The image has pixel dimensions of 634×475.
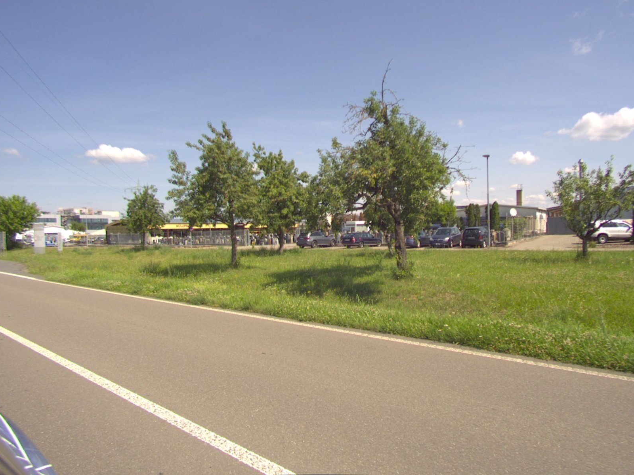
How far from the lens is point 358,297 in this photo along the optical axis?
1038 centimetres

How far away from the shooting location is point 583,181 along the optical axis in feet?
46.8

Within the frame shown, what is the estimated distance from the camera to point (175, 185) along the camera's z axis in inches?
622

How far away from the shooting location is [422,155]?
10.3 metres

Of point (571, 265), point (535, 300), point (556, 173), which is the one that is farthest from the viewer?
point (556, 173)

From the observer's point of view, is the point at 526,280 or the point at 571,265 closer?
the point at 526,280

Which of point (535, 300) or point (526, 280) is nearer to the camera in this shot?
point (535, 300)

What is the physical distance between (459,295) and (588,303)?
101 inches

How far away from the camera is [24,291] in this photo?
44.3ft

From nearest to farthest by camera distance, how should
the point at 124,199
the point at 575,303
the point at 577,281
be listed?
1. the point at 575,303
2. the point at 577,281
3. the point at 124,199

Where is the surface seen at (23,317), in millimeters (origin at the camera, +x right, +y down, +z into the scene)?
(-6078, 1610, 8338)

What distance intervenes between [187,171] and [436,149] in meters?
9.71

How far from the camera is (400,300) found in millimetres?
9770

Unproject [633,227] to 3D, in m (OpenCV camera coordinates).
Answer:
(21.62, -0.67, 26.52)

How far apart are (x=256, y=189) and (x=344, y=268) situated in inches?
192

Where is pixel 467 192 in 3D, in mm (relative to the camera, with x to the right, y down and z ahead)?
(4405, -1268, 11495)

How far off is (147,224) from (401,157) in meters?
28.0

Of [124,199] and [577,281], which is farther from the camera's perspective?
[124,199]

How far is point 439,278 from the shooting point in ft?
37.6

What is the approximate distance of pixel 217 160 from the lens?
14389 millimetres

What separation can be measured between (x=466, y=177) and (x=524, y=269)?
14.2 ft

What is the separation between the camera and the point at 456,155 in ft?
35.1

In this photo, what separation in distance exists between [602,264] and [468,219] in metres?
42.4
